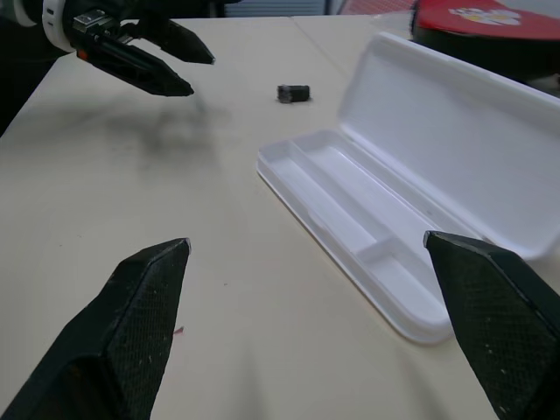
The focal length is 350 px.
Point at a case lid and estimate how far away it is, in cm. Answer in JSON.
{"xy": [413, 96], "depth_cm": 25.8}
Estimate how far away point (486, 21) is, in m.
0.450
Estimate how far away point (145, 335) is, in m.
0.070
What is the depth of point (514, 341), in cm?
6.5
